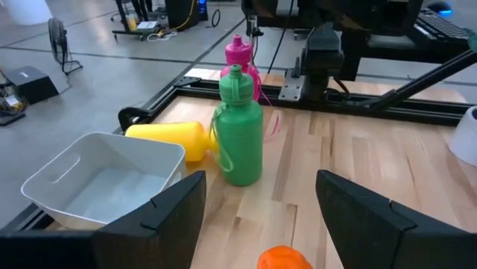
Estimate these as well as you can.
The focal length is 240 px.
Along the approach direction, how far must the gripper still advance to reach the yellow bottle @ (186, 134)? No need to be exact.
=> 31 centimetres
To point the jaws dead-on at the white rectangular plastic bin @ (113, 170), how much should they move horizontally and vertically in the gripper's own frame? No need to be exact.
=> 24 centimetres to the left, 15 centimetres down
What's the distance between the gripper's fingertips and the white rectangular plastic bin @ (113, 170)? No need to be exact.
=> 41 centimetres
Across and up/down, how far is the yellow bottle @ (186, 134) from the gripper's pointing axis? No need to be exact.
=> 11 centimetres to the left, 9 centimetres down
